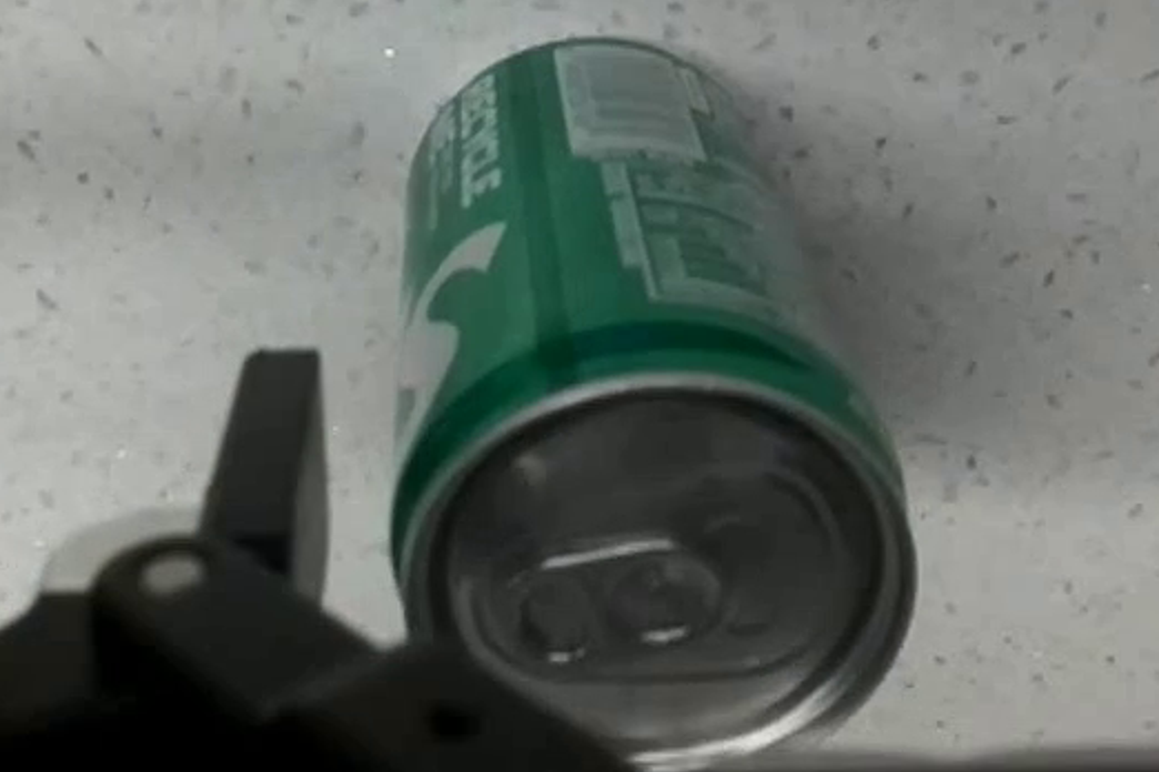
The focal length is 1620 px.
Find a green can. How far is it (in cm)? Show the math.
Pixel: (629, 291)
Edge pixels: (396, 400), (871, 400)
Size in pixels = 871 − 396 = 475 px
Actual size ≈ 5.1 cm
Depth = focal length × actual size ÷ size in pixels = 1620 × 5.1 ÷ 475 = 17.4 cm
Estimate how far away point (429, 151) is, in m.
0.242
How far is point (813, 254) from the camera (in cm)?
27.0
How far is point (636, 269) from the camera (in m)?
0.179
